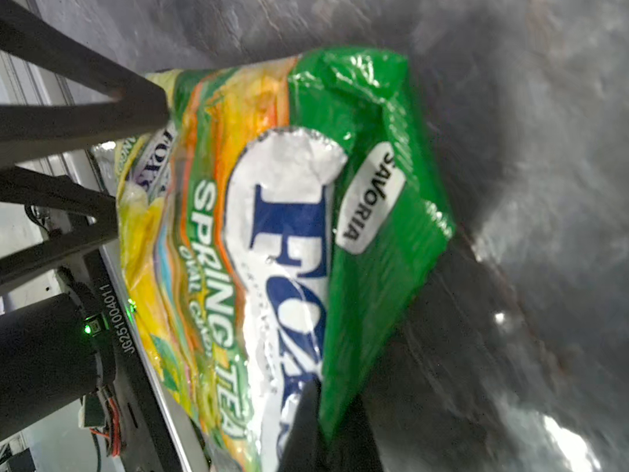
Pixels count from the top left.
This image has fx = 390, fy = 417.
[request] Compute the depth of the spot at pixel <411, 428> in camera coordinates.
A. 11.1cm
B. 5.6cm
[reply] A
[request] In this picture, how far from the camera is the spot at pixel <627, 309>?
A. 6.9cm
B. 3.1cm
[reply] A
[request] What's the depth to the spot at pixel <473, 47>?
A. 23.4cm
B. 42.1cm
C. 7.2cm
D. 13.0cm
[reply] C
